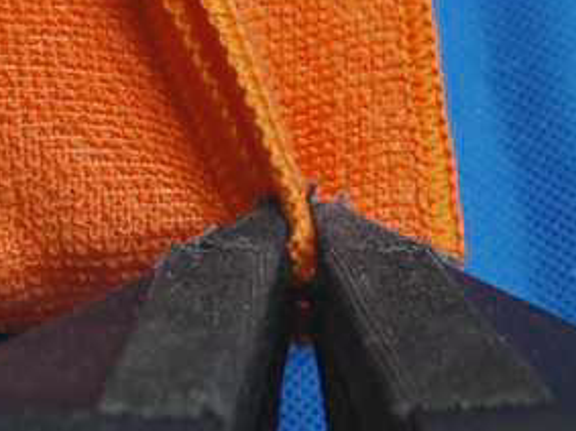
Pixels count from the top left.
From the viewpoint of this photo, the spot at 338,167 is 17.7 centimeters away.
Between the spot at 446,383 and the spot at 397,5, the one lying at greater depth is the spot at 397,5.
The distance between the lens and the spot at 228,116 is 16.9 centimeters.
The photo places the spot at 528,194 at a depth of 18.5 centimeters.
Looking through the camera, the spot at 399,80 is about 18.0 centimeters away.
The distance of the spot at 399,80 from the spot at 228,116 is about 2.6 centimeters.
